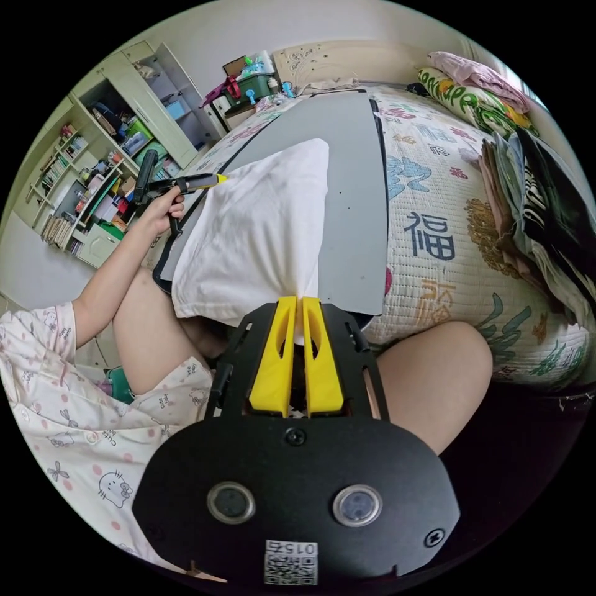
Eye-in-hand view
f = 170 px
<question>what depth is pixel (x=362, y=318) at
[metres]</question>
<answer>0.232 m</answer>
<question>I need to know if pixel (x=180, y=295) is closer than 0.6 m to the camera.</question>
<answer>Yep</answer>
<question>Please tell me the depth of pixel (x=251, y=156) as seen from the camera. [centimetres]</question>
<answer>47.9 cm</answer>
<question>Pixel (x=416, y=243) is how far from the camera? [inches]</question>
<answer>9.5 in</answer>
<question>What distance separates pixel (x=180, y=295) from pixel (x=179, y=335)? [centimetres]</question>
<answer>14.5 cm</answer>
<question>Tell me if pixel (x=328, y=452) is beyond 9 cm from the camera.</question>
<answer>Nope</answer>
